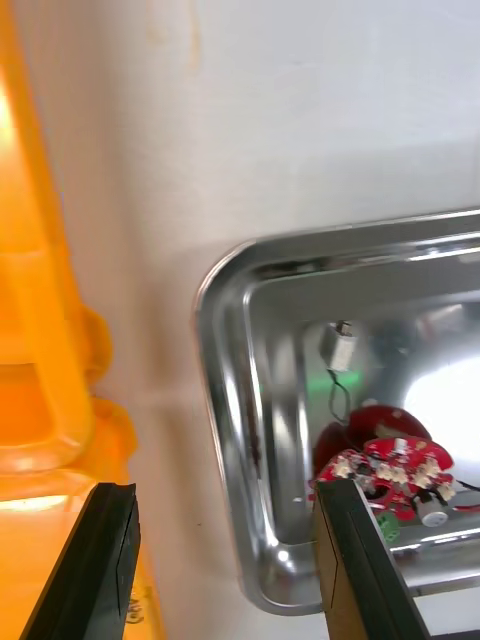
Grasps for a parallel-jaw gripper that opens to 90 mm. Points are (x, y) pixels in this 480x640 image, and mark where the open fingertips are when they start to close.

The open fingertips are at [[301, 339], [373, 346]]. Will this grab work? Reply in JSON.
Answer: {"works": true}

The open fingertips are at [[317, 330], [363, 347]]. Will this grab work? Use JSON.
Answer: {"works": true}

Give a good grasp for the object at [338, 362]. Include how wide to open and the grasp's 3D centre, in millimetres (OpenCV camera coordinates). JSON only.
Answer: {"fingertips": [[310, 338], [364, 349]], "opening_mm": 33, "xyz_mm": [61, 19, 224]}

